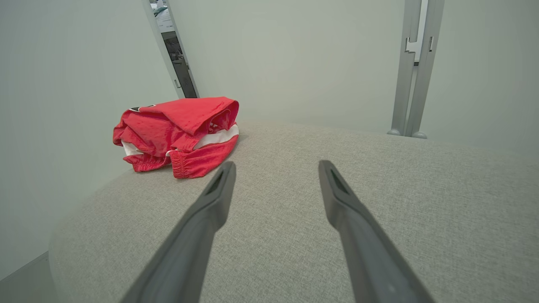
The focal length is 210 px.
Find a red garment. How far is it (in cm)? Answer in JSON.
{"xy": [180, 131], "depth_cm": 38.3}
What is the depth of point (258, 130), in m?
0.494
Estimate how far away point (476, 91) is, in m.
0.487
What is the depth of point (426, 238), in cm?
19.3
